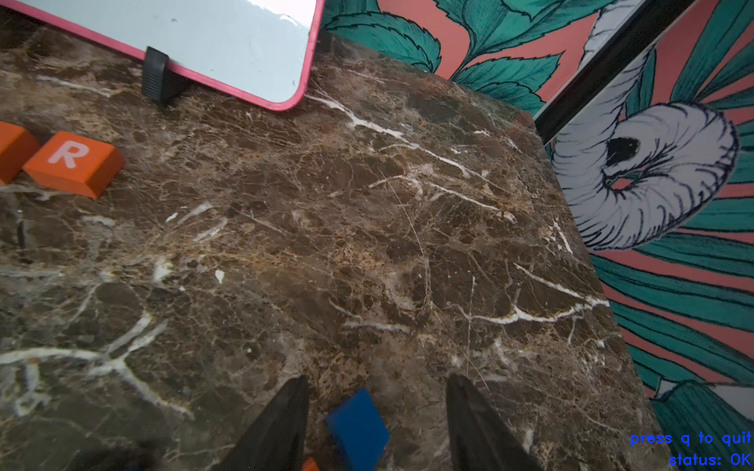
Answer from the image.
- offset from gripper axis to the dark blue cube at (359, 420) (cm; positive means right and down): -1, 6
